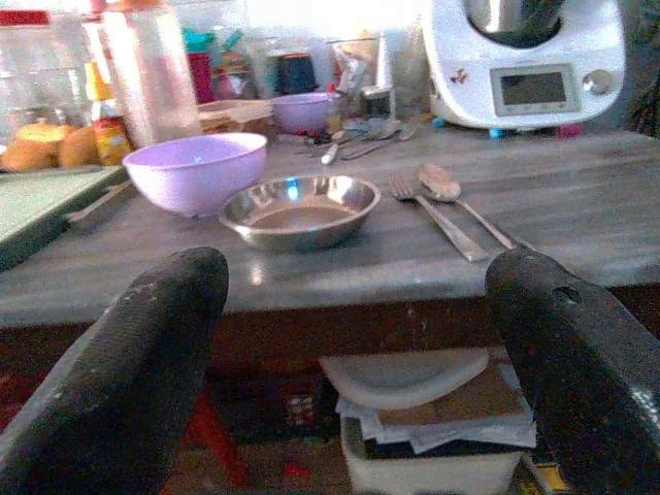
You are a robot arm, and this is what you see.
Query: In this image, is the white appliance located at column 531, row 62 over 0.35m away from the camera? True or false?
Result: True.
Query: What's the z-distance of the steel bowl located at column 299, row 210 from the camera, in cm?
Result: Around 39.0cm.
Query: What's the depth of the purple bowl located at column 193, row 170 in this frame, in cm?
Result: Around 38.1cm.
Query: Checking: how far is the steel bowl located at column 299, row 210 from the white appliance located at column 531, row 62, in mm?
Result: Around 470mm.
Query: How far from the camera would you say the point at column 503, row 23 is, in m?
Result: Around 0.634m.
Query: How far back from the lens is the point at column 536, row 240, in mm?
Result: Around 319mm.
